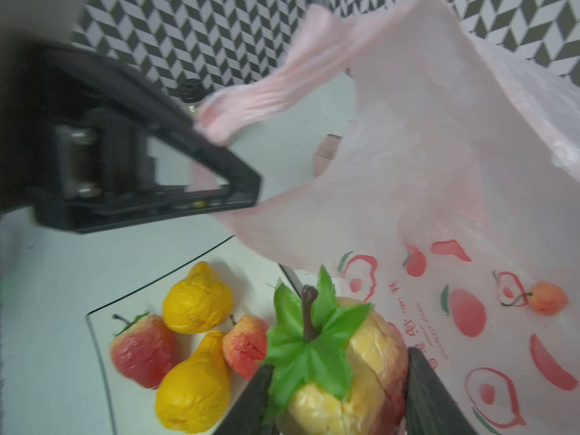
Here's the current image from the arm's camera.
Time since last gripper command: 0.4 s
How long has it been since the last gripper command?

0.4 s

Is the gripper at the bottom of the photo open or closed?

It is closed around a fruit with green leaves.

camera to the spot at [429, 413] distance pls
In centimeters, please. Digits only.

6.0

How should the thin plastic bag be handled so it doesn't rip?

Gently, without pulling hard

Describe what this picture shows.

A gripper holds a red and yellow fruit with green leaves near a translucent plastic bag, with more toy-like fruit in a tray on a pale surface.

